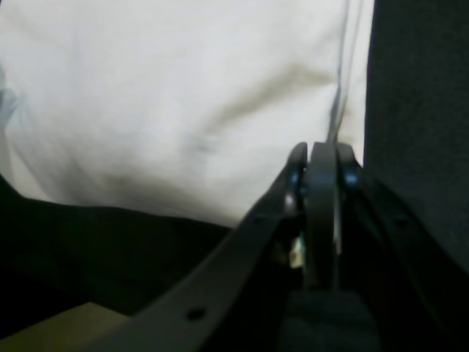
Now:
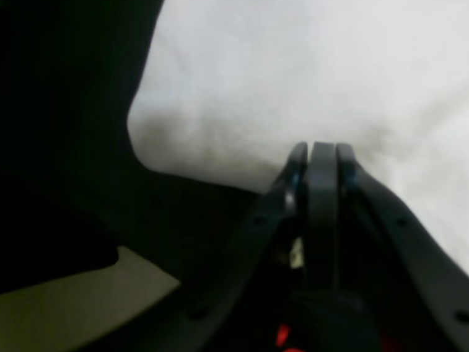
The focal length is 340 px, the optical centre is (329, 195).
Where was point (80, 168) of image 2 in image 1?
out of view
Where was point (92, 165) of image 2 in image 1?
[8, 221]
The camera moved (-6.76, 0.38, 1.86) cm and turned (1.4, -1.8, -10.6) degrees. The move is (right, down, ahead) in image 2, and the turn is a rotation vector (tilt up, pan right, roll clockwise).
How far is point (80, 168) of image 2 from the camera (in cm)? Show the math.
Match in image 1: out of view, so can't triangulate
Depth by eye: about 26.4 cm
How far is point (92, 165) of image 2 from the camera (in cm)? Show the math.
Match in image 1: (8, 221)
Lens distortion: small
Without the rotation = (8, 221) rotated by (-1.4, 1.8, 10.6) degrees = (27, 172)
Shift in x = 27 - 92 = -65 px
Pixels from centre = 27 - 329 = -302 px
Depth = (focal length * move right - pixels from centre * move ahead) / shift = (340 * (-6.76) - (-302) * 1.86) / (-65) = (-2298.4 - (-561.72)) / (-65) = -1736.68 / (-65) = 26.7 cm
